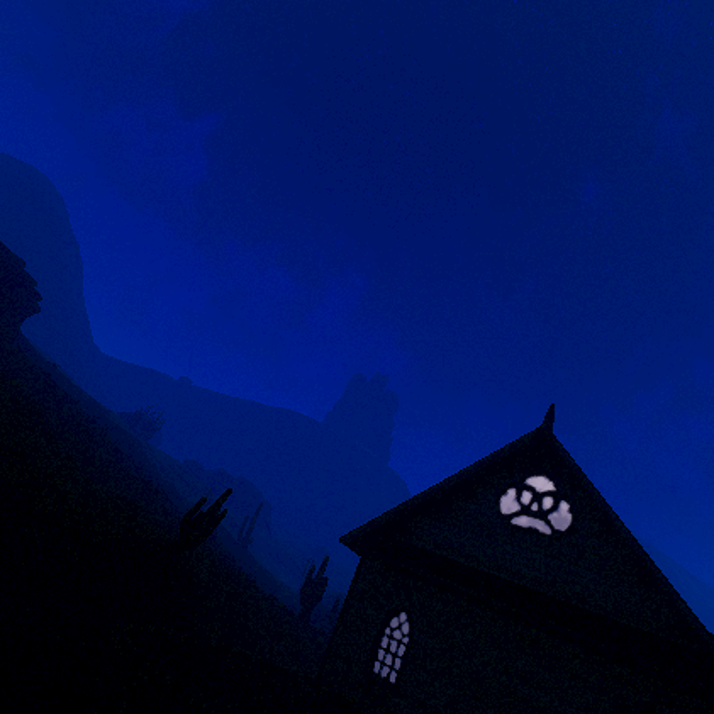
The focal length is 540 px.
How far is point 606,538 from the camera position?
16.5 meters

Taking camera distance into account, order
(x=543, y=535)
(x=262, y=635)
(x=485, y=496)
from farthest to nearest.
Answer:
(x=262, y=635) → (x=485, y=496) → (x=543, y=535)

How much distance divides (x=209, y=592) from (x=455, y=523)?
9.08 meters

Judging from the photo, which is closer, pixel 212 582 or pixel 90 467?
pixel 212 582

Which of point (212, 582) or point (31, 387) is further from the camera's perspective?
point (31, 387)

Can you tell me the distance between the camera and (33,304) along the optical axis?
40134mm

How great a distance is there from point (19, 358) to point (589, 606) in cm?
3569

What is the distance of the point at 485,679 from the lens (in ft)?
52.6

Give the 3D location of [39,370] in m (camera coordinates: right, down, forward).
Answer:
(-22.28, 0.89, 36.65)

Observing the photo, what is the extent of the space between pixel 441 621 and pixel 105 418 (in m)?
44.1

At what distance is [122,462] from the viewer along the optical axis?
39050mm

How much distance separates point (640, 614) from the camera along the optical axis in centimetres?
1529

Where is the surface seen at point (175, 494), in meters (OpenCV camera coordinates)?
(-17.24, 12.65, 51.82)

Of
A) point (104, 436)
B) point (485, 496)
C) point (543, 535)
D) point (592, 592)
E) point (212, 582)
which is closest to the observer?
point (592, 592)

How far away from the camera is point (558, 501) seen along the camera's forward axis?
17536 mm

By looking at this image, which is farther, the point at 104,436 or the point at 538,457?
the point at 104,436

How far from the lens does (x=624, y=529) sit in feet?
51.1

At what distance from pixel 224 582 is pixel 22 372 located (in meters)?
20.6

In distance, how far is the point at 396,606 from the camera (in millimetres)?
18080

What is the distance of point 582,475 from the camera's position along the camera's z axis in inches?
661

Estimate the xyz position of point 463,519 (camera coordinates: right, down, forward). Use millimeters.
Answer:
(3322, 5071, 18612)

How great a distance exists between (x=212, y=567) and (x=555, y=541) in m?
14.7

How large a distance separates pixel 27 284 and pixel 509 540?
38.2 meters
